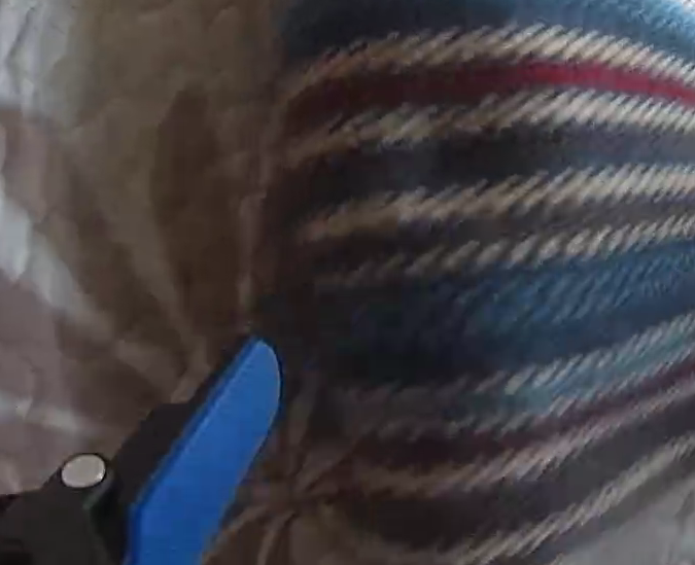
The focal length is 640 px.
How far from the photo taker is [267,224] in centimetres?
19.7

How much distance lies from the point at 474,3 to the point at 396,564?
155 mm

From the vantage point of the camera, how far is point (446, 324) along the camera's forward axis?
0.16 metres

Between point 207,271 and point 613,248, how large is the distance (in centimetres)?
12.1

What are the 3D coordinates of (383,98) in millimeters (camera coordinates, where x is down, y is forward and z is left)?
(-47, 158, -8)

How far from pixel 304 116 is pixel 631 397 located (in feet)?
0.41

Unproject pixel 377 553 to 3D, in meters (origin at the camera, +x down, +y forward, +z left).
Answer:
(0.076, 0.168, -0.004)

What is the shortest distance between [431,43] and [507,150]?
35 millimetres

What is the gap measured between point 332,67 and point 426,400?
3.51 inches

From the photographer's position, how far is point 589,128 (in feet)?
0.55

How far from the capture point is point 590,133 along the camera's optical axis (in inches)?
6.63

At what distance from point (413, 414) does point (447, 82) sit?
0.281 feet

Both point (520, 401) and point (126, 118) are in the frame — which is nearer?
point (520, 401)

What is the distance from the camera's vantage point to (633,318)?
6.83 inches

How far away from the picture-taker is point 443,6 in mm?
156

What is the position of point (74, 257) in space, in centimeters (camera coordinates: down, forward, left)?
(-0.4, 16.8, 7.8)

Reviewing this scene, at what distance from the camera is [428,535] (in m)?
0.16

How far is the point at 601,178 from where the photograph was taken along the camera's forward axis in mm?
169

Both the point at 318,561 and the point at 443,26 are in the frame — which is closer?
the point at 443,26

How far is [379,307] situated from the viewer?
160 mm

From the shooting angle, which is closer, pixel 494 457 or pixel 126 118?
pixel 494 457
